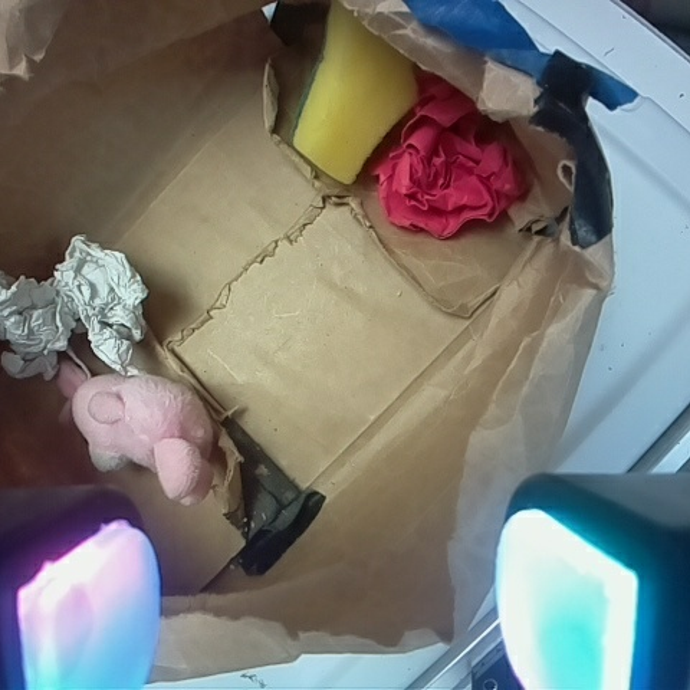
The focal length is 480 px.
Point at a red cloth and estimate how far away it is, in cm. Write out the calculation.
Pixel: (446, 178)
Opposite edges: (381, 202), (483, 128)
Size in the image = sqrt((483 - 381)^2 + (202 - 128)^2) = 126 px
Physical size: about 5.0 cm
Depth = focal length * physical size / size in the image = 480 * 5.0 / 126 = 19.0 cm
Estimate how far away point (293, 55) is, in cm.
22.1
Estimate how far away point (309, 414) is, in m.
0.22
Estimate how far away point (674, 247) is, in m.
0.20
